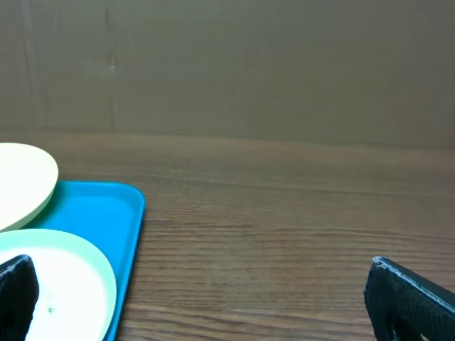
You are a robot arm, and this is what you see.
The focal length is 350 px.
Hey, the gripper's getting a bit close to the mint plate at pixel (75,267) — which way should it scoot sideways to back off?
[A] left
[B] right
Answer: B
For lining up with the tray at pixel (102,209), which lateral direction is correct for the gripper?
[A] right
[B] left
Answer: B
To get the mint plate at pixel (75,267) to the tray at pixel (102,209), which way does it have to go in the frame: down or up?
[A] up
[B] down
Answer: A
